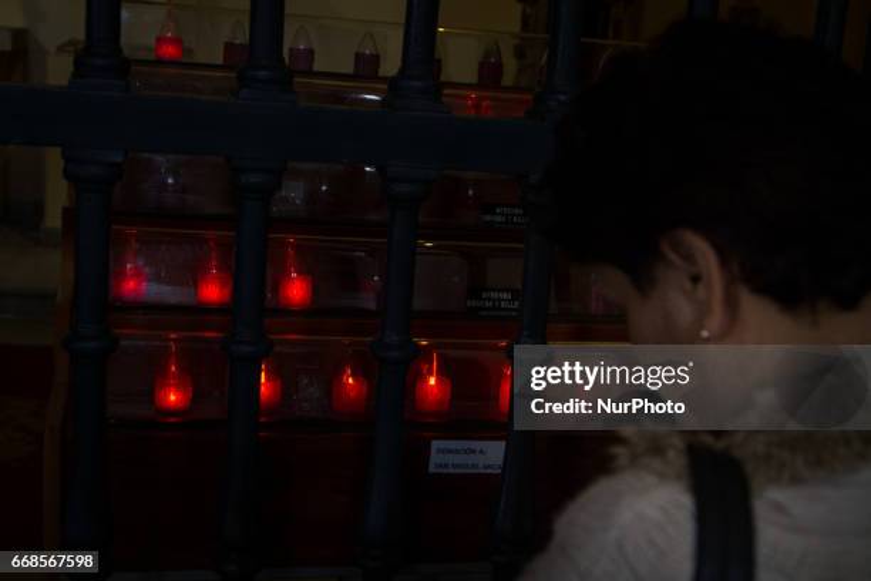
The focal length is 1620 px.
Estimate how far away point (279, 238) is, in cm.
227.8
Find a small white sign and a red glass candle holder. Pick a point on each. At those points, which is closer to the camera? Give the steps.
Small white sign: pixel (467, 456), depth ≈ 180.2 cm
Red glass candle holder: pixel (172, 388), depth ≈ 211.1 cm
Comparison: 180.2 < 211.1
Closer to the camera: small white sign
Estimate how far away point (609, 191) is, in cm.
130.5
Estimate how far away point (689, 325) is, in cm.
131.2
